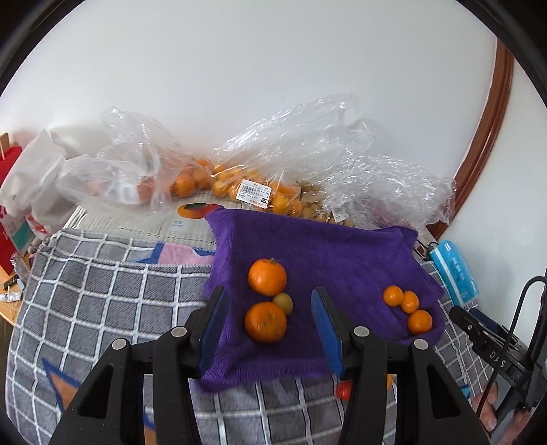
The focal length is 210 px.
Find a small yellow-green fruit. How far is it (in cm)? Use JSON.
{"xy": [283, 303], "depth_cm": 21.7}
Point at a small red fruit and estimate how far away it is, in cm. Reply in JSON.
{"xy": [343, 390], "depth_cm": 16.3}
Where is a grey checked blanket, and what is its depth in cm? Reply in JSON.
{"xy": [112, 291], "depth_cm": 18.7}
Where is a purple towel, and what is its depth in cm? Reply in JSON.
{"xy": [324, 246], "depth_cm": 32.9}
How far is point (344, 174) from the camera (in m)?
0.354
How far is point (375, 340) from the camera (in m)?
0.067
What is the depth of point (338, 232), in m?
0.331
